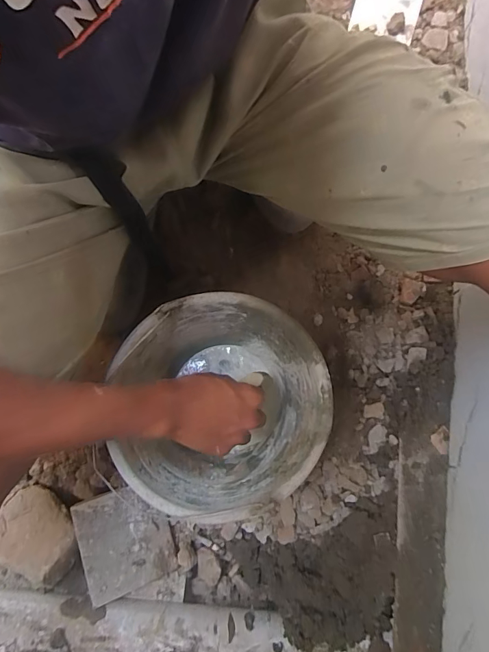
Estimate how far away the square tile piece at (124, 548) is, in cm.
56.4
